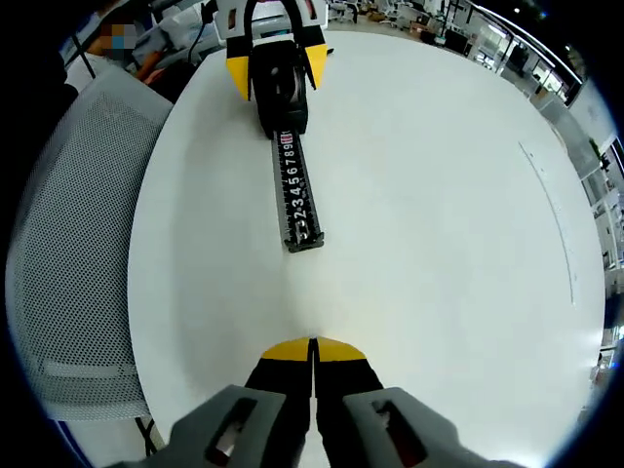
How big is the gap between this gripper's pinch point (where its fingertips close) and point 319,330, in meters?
0.004

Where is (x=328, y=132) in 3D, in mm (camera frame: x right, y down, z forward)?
(13, -107, 181)

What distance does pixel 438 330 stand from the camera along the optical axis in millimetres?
124

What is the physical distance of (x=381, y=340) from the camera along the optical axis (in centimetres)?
12.4

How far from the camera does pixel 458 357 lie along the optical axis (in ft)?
0.379

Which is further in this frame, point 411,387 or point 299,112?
point 299,112

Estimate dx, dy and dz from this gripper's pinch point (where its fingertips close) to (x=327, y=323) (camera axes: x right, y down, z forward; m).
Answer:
(0.004, -0.007, 0.004)

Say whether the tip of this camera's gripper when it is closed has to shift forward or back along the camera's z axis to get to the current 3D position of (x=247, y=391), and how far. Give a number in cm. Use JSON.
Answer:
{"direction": "back", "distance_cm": 6.9}

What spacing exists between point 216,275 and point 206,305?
0.081 ft

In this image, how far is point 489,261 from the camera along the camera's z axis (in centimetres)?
13.8

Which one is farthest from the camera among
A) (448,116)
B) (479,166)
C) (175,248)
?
(448,116)

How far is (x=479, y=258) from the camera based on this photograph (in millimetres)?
140

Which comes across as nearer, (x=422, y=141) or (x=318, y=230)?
(x=318, y=230)

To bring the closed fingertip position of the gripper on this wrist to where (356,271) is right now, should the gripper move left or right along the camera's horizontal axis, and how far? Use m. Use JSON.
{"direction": "right", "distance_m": 0.024}

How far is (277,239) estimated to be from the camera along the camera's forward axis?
0.148 m

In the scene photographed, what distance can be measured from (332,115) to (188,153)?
0.163 meters

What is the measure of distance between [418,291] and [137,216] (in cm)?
27.3

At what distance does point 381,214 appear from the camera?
0.500ft

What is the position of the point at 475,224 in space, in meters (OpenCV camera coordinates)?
(0.149, -0.015, 0.149)

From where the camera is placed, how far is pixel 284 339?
0.414ft

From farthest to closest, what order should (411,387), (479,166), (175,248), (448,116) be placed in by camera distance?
(448,116)
(479,166)
(175,248)
(411,387)

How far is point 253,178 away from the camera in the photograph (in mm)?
165

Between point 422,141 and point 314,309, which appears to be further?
point 422,141

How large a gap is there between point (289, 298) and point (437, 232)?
0.126m

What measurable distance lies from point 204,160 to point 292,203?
114mm

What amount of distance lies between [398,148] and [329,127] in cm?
7.1

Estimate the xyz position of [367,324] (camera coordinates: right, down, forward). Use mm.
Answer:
(35, 56, 128)
